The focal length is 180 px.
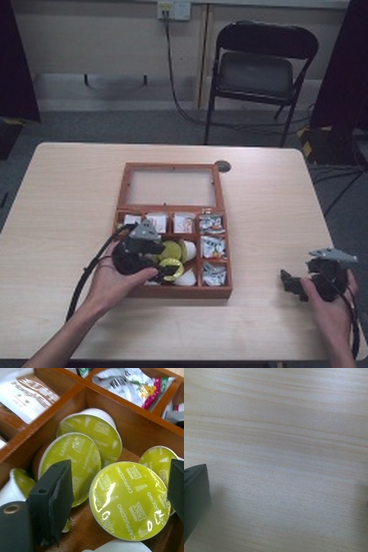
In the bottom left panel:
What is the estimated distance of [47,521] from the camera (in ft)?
0.227

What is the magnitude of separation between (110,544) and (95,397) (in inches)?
4.40

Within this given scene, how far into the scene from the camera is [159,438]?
0.471ft

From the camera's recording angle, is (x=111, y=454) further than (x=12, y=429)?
Yes

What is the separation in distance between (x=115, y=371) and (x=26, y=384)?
8.0 cm

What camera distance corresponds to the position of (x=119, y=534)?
0.345ft

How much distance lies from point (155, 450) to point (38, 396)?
0.343 feet

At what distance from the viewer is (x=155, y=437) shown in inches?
5.71

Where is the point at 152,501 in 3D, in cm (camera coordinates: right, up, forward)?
(3.9, -2.7, 11.6)

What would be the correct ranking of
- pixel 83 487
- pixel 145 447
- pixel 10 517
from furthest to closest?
1. pixel 145 447
2. pixel 83 487
3. pixel 10 517

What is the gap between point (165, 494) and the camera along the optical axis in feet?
0.392

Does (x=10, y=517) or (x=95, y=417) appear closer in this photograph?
(x=10, y=517)

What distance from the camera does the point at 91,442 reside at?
5.36 inches

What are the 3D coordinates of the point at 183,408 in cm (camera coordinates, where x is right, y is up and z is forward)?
(9.0, 5.0, 17.3)

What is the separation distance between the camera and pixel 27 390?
0.154m

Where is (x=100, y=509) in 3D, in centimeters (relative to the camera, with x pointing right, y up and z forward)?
(0.5, -3.0, 11.2)

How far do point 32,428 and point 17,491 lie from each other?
45mm

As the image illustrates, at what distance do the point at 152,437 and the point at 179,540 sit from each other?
0.257 feet

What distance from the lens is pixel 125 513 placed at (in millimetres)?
111

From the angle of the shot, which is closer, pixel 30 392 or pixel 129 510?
pixel 129 510

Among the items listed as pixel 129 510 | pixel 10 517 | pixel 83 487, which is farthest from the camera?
pixel 83 487

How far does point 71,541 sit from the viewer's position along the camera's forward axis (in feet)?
0.439

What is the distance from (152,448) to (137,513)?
5.6 centimetres
